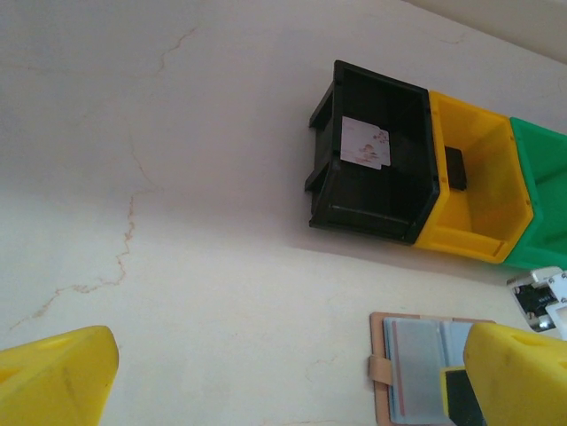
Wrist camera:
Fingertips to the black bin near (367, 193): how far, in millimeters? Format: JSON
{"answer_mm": 339}
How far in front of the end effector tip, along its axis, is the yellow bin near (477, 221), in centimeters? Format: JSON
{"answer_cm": 32.5}
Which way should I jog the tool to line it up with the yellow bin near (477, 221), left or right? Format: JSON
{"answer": "right"}
